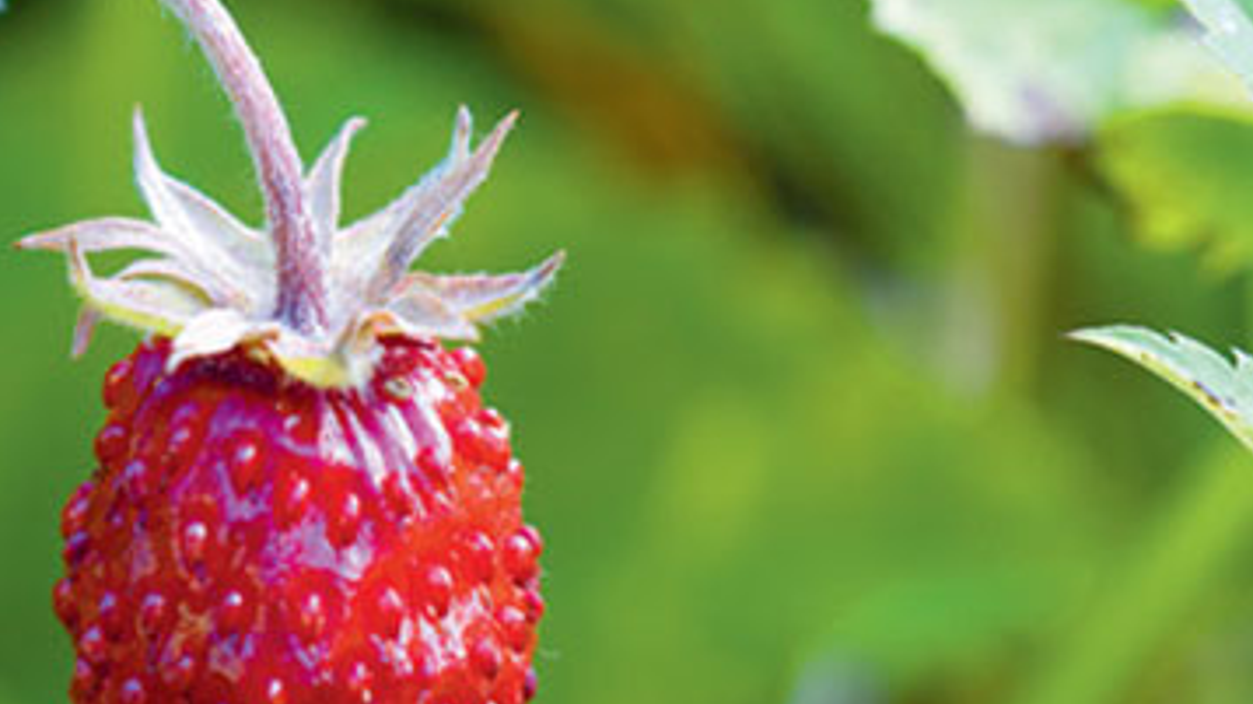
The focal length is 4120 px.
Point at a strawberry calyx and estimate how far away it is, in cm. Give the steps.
Location: (246, 292)
Edges: (22, 243), (561, 257)
Span in pixels = √((561 − 22)² + (257 − 243)²) = 539 px
Physical span ≈ 1.4 cm
Distance from the camera = focal length × physical span / span in pixels = 4120 × 1.4 / 539 = 10.7 cm
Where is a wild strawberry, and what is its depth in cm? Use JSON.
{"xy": [299, 541], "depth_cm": 10.2}
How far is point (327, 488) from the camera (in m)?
0.10
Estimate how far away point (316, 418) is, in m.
0.10
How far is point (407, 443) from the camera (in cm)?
10.3
